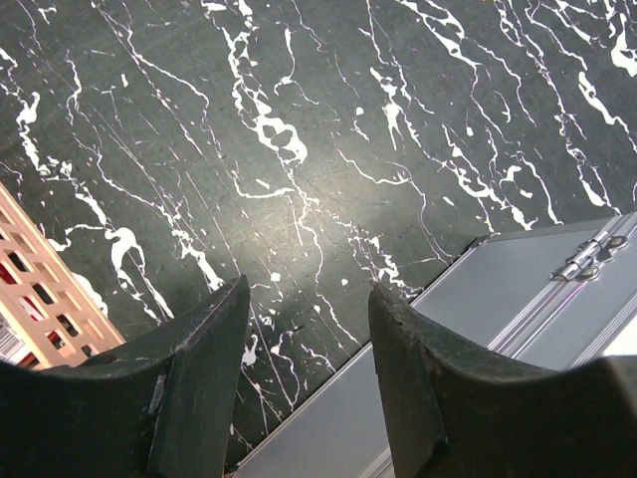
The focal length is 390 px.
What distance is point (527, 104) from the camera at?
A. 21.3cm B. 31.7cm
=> B
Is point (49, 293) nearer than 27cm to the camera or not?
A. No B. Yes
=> B
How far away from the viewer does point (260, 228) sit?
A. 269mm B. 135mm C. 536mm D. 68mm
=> A
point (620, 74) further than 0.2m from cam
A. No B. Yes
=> B
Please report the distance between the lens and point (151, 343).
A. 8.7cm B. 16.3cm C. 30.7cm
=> A
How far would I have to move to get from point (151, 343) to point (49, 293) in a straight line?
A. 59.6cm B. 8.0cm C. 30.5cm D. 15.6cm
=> D
